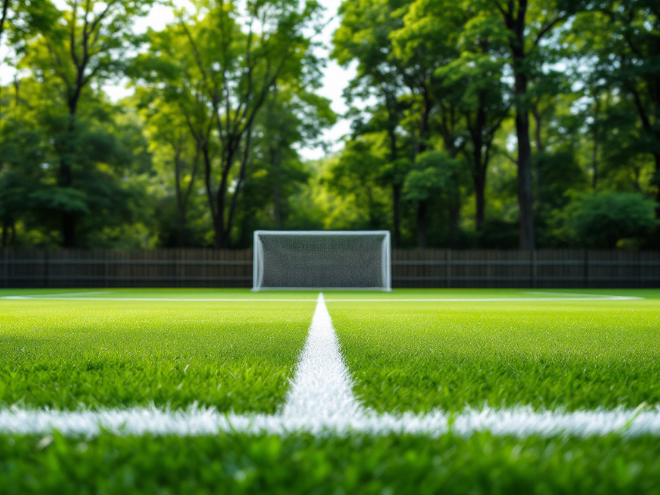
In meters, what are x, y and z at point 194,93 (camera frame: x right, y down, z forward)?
(-7.10, -8.12, 25.23)

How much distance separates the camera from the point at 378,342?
3.06 m

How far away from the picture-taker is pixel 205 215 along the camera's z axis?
34.9m

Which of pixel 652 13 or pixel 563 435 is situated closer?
pixel 563 435

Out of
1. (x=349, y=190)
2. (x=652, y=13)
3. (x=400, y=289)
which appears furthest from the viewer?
(x=349, y=190)

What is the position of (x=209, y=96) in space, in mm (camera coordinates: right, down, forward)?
(-6189, -7792, 24713)

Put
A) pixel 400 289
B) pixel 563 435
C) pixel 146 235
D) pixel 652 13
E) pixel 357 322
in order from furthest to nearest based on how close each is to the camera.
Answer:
pixel 146 235, pixel 652 13, pixel 400 289, pixel 357 322, pixel 563 435

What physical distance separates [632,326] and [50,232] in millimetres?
29269

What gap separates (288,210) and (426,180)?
45.0ft

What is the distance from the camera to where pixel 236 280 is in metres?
20.9

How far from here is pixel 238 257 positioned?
20.9 m

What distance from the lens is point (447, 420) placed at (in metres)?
1.31

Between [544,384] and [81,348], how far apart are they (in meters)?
2.39

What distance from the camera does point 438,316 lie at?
17.2 ft

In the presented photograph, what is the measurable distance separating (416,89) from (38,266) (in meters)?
21.4

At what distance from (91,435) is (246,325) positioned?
2914 mm

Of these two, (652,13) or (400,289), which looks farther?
(652,13)

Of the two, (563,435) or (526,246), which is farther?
(526,246)

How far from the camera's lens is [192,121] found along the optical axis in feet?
86.2

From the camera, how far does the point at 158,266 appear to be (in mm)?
20968

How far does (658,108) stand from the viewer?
23.3 meters

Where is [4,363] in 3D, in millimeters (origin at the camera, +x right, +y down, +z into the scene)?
(-1493, 534, 2184)

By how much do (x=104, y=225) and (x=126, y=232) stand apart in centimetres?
747
